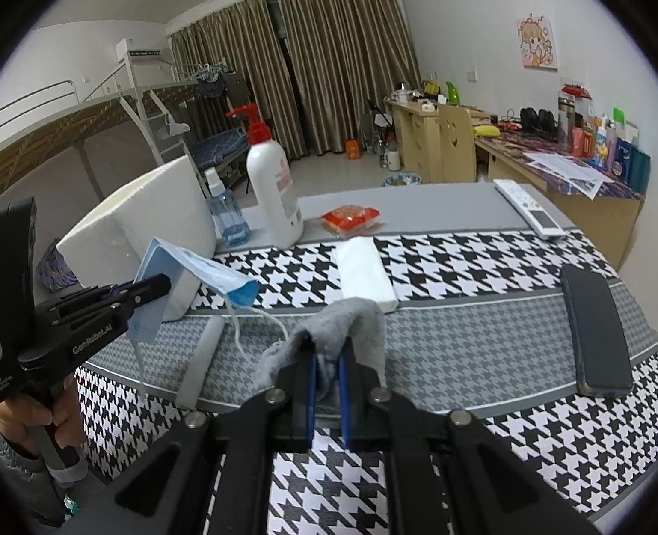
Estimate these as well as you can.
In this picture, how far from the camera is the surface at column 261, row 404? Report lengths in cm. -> 7.1 cm
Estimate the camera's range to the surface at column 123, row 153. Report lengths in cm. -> 206.1 cm
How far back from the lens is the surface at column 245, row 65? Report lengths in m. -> 2.715 m
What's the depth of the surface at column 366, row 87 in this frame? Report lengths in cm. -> 292.0 cm
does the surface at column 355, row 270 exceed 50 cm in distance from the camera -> no
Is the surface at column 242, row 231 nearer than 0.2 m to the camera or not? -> no
